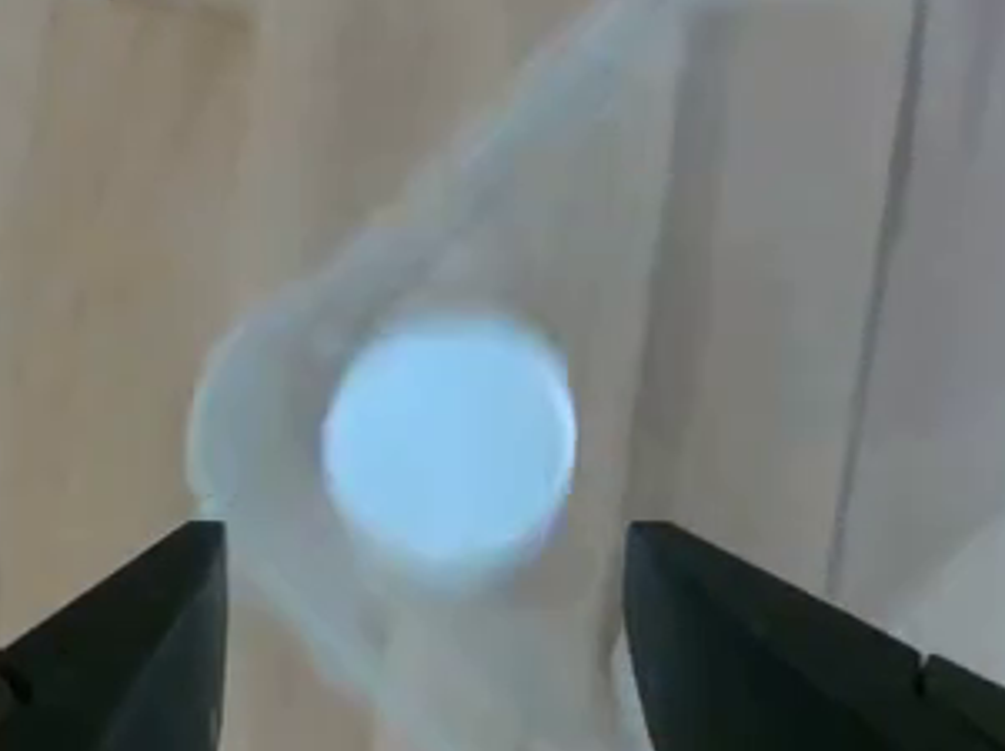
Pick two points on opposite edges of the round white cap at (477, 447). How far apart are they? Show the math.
Real size ≈ 3.5 cm
Edges: (325, 447), (572, 447)
Size in the image = 572 - 325 = 247 px
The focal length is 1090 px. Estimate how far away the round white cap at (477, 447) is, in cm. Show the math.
Depth = focal length × real size / size in the image = 1090 × 3.5 / 247 = 15.4 cm
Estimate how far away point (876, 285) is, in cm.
21.8
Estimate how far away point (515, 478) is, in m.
0.15
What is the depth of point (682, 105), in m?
0.22
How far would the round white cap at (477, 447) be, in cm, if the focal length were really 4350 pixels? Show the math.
Depth = focal length × real size / size in the image = 4350 × 3.5 / 247 = 61.6 cm
